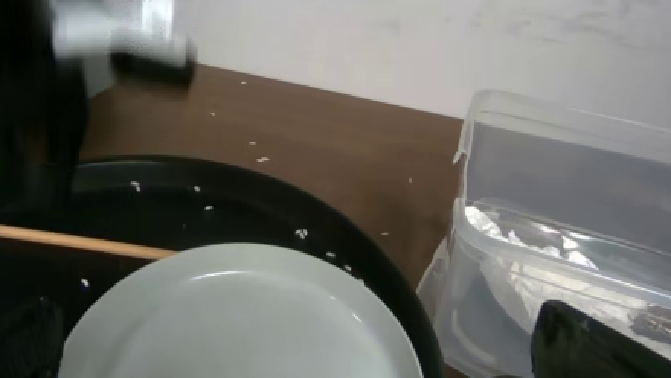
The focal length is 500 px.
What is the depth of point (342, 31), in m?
0.606
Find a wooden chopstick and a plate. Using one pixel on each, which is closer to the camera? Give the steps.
Wooden chopstick: pixel (5, 232), depth ≈ 34.6 cm
Plate: pixel (240, 333), depth ≈ 28.9 cm
Compare the depths: 28.9 < 34.6
Closer: plate
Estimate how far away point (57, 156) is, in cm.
26.7
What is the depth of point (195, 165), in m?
0.417
